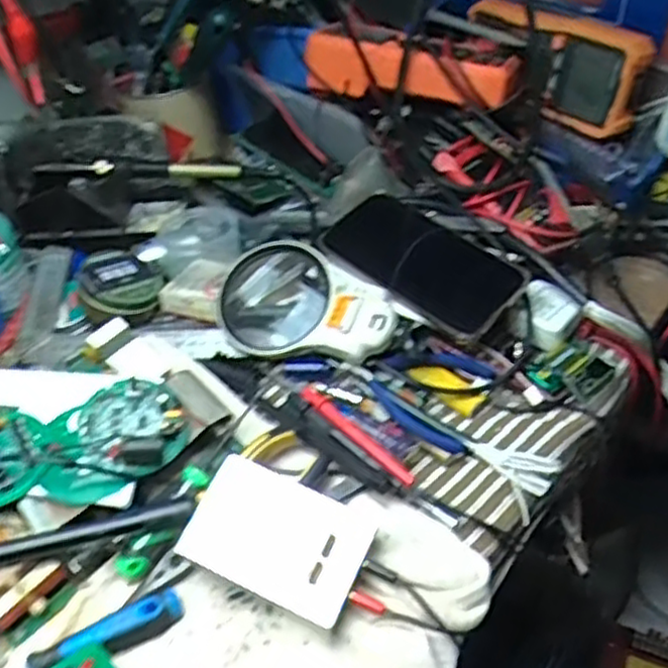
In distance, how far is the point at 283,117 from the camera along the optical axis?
0.673m

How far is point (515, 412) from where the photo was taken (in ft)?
1.844

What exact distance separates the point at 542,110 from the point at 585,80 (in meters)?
0.050

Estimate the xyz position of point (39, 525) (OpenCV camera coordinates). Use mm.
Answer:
(-183, 119, 463)

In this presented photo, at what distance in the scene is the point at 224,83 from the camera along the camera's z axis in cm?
71.9

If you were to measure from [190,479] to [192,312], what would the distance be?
0.559 ft

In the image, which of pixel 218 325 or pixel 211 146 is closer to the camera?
pixel 218 325

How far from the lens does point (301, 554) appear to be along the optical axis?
0.445 meters

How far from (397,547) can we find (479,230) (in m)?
0.264

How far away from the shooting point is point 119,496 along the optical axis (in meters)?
0.472

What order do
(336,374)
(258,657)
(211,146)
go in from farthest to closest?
(211,146), (336,374), (258,657)

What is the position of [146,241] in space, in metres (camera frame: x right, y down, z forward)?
(-0.163, -0.080, 0.647)

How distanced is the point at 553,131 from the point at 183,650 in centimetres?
52.7

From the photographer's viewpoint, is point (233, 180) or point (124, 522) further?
point (233, 180)

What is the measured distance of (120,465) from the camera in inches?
18.83

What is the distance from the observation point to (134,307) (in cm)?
59.5

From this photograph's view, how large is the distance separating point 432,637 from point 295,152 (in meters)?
0.450

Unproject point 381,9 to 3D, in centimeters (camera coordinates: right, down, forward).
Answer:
(4.5, -30.5, 69.8)

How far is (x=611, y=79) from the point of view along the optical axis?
24.35 inches

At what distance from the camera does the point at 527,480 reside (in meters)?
0.518

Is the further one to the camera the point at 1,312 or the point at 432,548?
the point at 1,312

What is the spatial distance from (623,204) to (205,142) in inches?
15.68

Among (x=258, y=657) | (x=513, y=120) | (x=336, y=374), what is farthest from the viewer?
(x=513, y=120)
